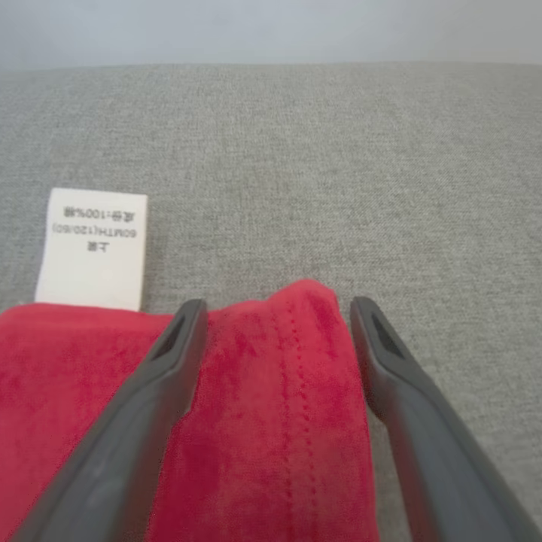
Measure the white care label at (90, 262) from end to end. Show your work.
Physical size ≈ 3.3 cm
Endpoints: (87, 305), (97, 191)
Size in the image = √((97 - 87)² + (305 - 191)²) = 114 px
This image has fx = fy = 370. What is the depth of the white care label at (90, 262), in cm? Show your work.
Distance from the camera = focal length · physical size / size in the image = 370 · 3.3 / 114 = 10.7 cm
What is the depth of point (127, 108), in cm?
16.8
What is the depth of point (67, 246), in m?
0.099
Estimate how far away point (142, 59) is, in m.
0.325
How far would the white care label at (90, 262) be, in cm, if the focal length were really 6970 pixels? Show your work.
Distance from the camera = focal length · physical size / size in the image = 6970 · 3.3 / 114 = 201.8 cm
